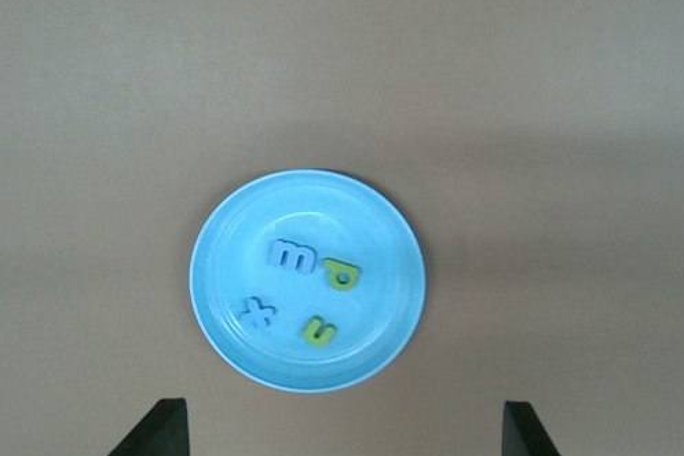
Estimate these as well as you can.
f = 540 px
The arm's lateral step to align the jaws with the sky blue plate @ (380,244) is 1.1 cm to the right.
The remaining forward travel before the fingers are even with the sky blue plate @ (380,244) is 31.0 cm.
